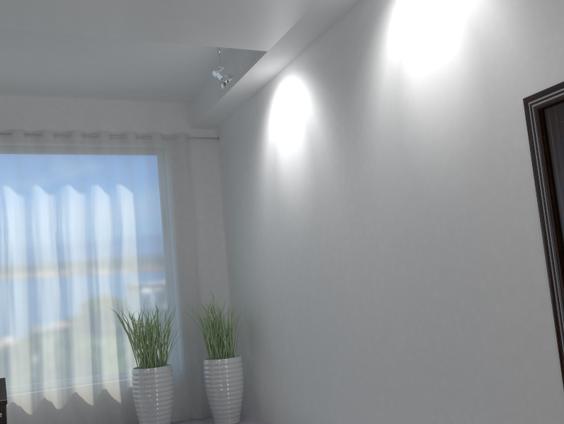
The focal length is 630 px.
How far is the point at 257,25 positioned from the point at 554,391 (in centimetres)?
315

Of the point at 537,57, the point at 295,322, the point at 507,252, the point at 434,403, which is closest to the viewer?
the point at 537,57

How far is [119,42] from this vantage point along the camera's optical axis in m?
5.45

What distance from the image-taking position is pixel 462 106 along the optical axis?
3477 millimetres

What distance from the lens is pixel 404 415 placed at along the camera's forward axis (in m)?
4.05

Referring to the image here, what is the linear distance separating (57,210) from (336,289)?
125 inches

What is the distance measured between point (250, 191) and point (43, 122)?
7.50ft

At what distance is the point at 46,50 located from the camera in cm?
547

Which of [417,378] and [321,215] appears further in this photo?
[321,215]

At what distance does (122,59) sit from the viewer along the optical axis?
5823 millimetres

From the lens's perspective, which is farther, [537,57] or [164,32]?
[164,32]

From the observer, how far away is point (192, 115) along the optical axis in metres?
7.14

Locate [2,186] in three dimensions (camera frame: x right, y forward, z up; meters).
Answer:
(-2.79, 6.27, 0.26)

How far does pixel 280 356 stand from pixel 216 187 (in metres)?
2.27

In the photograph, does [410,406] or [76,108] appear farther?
[76,108]

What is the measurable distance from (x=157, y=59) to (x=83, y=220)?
6.05 feet

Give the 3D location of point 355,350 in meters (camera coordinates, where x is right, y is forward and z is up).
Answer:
(0.54, 4.59, -1.02)

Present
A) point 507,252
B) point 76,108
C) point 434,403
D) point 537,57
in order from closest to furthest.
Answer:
point 537,57 < point 507,252 < point 434,403 < point 76,108

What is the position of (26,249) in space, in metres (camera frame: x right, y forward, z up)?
(-2.53, 6.21, -0.37)

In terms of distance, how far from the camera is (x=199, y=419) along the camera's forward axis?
261 inches

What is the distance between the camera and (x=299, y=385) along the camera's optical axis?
5476mm

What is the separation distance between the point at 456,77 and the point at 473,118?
0.92ft

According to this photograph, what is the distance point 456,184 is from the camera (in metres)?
3.54
